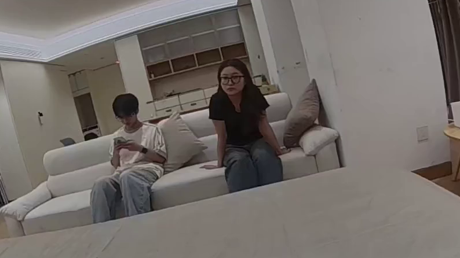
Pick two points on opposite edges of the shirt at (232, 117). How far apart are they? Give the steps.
Physical size ≈ 33.9 cm
Edge pixels: (209, 116), (259, 120)
Apparent size = √((259 − 209)² + (120 − 116)²) = 50 px
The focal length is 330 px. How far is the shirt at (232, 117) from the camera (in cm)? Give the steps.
Distance from the camera = focal length × physical size ÷ apparent size = 330 × 33.9 ÷ 50 = 223.7 cm
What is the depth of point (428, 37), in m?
1.742
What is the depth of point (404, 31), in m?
1.746
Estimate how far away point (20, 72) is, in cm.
500.6
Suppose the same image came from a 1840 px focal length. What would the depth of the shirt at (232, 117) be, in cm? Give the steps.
Distance from the camera = focal length × physical size ÷ apparent size = 1840 × 33.9 ÷ 50 = 1247.5 cm
